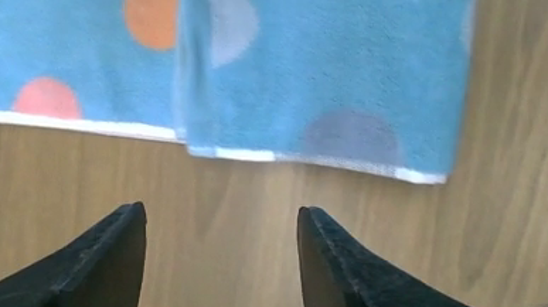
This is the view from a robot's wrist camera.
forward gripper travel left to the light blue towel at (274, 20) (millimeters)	127
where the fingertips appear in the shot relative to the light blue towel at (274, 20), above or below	below
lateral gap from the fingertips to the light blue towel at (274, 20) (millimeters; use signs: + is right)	21
